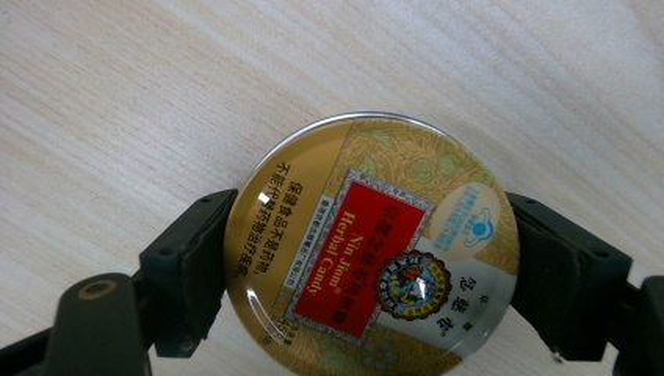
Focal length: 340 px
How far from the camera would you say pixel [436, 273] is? 71 millimetres from the camera.
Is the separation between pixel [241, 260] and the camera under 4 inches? Yes.
